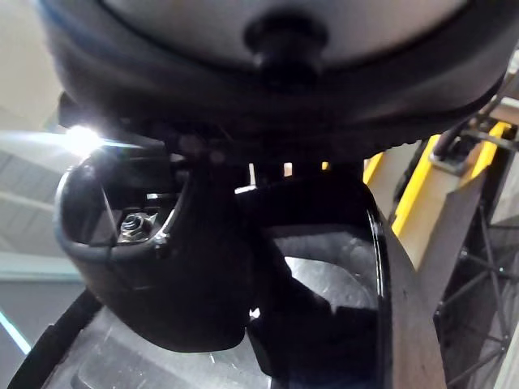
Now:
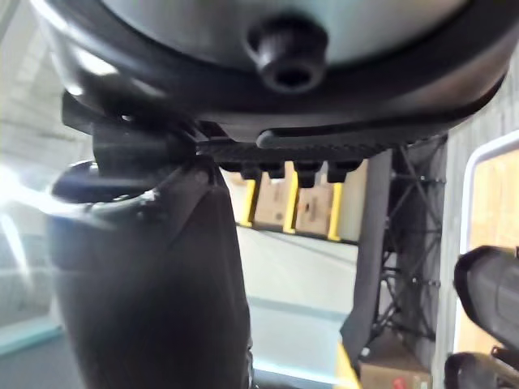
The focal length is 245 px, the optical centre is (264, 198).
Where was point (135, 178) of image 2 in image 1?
moved
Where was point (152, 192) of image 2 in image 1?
moved
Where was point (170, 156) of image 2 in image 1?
moved
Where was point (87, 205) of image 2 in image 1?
moved
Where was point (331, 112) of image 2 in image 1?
on the gripper
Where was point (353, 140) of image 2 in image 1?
on the gripper
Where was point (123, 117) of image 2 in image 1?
moved
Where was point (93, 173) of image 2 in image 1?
moved
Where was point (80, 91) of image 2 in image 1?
moved
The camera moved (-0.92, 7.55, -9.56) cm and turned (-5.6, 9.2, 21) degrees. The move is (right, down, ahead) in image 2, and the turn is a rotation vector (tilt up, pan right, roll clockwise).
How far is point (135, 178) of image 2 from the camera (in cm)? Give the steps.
Same point in image 1: it moved, so can't triangulate
Depth ≈ 6.0 cm
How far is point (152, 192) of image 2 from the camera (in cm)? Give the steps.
Same point in image 1: it moved, so can't triangulate
Depth ≈ 5.6 cm
